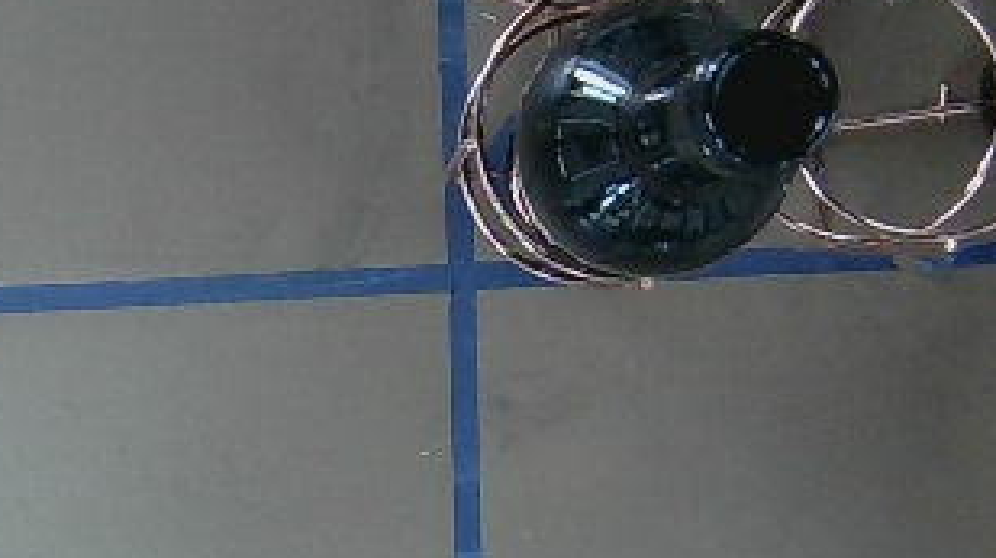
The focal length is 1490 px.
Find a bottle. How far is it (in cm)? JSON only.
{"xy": [694, 117], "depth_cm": 30.0}
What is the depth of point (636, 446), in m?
0.547
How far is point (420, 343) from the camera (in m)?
0.547
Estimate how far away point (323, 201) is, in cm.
54.3
